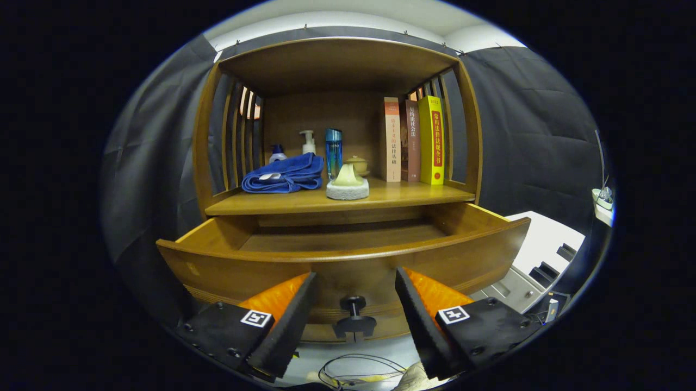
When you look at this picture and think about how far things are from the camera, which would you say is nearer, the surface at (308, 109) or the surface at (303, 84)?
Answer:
the surface at (303, 84)
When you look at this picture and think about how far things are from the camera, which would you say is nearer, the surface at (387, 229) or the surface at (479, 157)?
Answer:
the surface at (479, 157)
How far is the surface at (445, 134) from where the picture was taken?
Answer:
approx. 37.2 centimetres
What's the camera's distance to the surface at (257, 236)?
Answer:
approx. 39.0 centimetres
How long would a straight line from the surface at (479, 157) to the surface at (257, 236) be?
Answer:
approx. 53.4 centimetres
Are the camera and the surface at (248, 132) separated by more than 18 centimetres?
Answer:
yes
